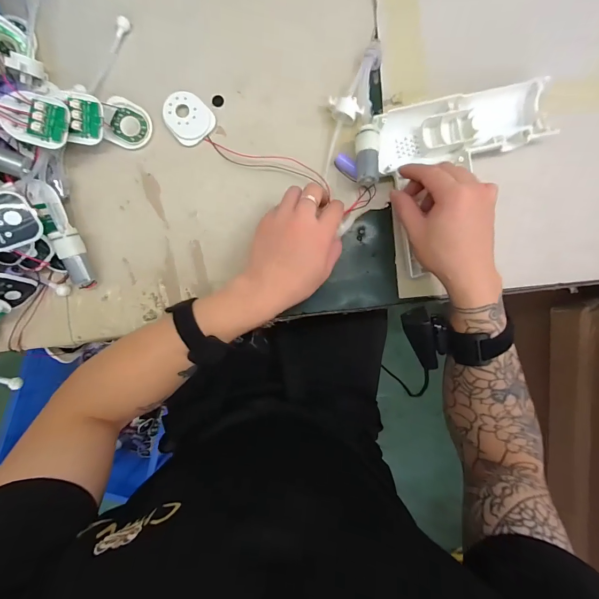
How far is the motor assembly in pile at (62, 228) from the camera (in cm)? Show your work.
Opposite edges: (34, 178), (89, 287)
True size ≈ 13.1 cm
Size in the image = √((89 - 34)² + (287 - 178)²) = 122 px
Focal length ≈ 320 px
Distance = focal length · true size / size in the image = 320 · 13.1 / 122 = 34.4 cm
